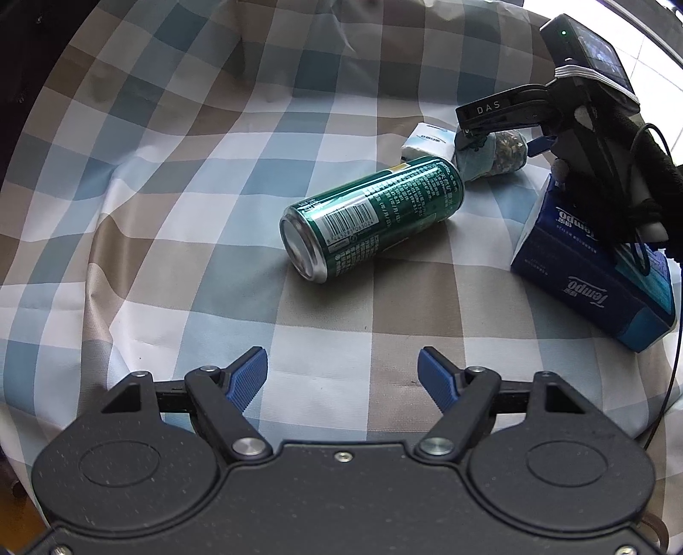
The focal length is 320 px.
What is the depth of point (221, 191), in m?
0.278
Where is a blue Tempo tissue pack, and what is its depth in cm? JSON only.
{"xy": [558, 253], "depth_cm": 19.7}
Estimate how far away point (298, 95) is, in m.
0.410
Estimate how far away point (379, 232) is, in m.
0.203
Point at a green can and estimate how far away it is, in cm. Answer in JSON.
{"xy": [337, 228], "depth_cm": 18.9}
